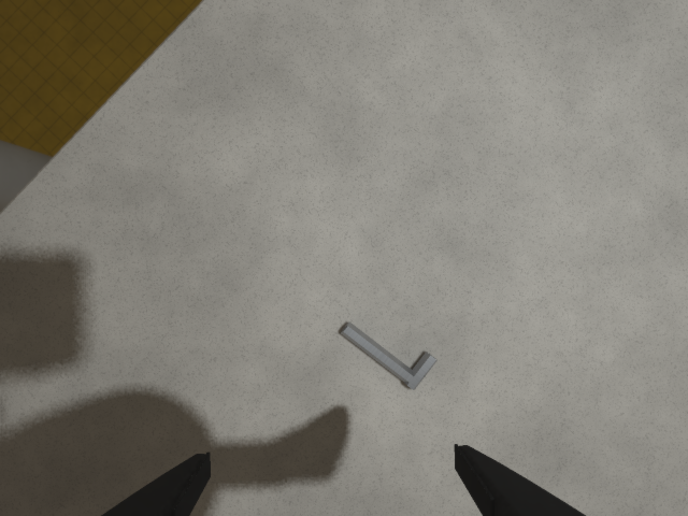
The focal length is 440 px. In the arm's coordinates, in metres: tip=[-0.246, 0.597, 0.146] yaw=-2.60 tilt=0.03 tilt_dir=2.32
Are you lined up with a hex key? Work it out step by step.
Hex key: at (389, 358)
Spot straight below the gripper: (331, 371)
Gap right in the image: about 0.034 m
Gap up in the image: about 0.009 m
Image right, in the arm's axes = (cos(yaw), sin(yaw)) = (cos(-2.60), sin(-2.60)) = (-0.857, -0.516)
Image up, in the arm's axes = (-sin(yaw), cos(yaw)) = (0.516, -0.857)
Move = gap right * image right + gap up * image up = 0.034 * (-0.857, -0.516) + 0.009 * (0.516, -0.857) = (-0.024, -0.025) m
Goal = tip + move = (-0.246, 0.597) + (-0.024, -0.025) = (-0.270, 0.572) m
Distance to move = sqrt((-0.024)^2 + (-0.025)^2) = 0.035 m
Lined up (within 0.02 m)? 0.035 >= 0.02, so no
